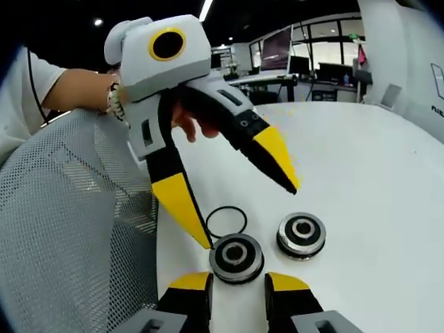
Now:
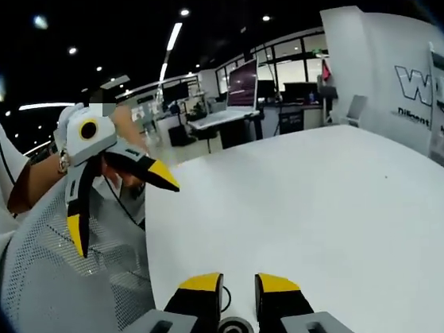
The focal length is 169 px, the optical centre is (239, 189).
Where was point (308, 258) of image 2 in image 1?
[338, 200]
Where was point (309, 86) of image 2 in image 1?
[344, 68]
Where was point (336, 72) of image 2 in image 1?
[372, 59]
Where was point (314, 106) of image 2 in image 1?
[348, 89]
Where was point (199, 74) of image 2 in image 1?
[232, 46]
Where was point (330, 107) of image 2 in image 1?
[364, 92]
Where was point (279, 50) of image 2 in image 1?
[315, 30]
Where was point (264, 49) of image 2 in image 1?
[301, 28]
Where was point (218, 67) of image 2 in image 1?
[252, 42]
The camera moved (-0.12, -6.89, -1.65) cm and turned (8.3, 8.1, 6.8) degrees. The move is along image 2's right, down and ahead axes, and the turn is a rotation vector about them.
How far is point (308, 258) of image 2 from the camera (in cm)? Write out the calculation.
Match in image 1: (338, 200)
Lens distortion: too large to triangulate
Depth ≈ 20.6 cm
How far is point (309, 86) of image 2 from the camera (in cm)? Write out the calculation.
Match in image 1: (344, 68)
Lens distortion: too large to triangulate
Depth ≈ 216.7 cm
